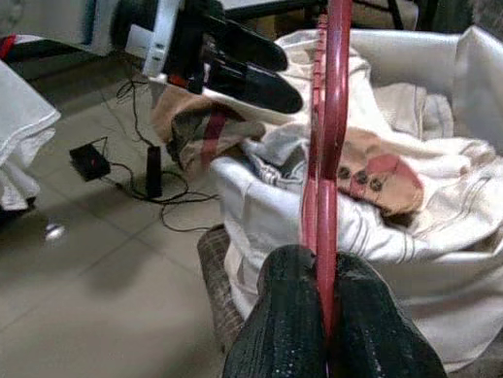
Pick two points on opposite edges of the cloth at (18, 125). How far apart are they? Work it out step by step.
Real size ≈ 21.1 cm
Opposite edges: (18, 77), (18, 209)
Apparent size = 209 − 77 = 132 px
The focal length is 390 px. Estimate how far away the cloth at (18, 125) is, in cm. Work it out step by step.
Depth = focal length × real size ÷ apparent size = 390 × 21.1 ÷ 132 = 62.3 cm
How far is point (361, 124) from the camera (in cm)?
46.0
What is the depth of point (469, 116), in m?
0.477
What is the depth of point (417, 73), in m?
0.495
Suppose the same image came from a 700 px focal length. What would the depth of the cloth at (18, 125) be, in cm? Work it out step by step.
Depth = focal length × real size ÷ apparent size = 700 × 21.1 ÷ 132 = 111.9 cm
